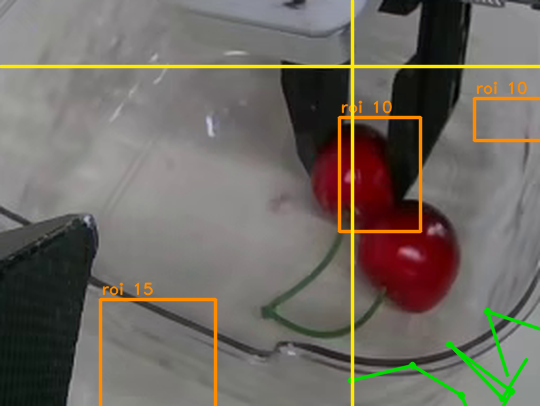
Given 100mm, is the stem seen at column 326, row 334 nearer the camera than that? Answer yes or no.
No
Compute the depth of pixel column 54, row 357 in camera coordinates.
Approximately 86mm.
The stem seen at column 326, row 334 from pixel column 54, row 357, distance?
Approximately 146mm.
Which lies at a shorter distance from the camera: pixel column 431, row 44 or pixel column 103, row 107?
Pixel column 431, row 44.
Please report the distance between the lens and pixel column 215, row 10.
The camera is 136mm from pixel column 215, row 10.
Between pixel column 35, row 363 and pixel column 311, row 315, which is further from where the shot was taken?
I think pixel column 311, row 315.
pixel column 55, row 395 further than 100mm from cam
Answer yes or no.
No
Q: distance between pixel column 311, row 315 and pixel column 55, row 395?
Looks like 148mm.
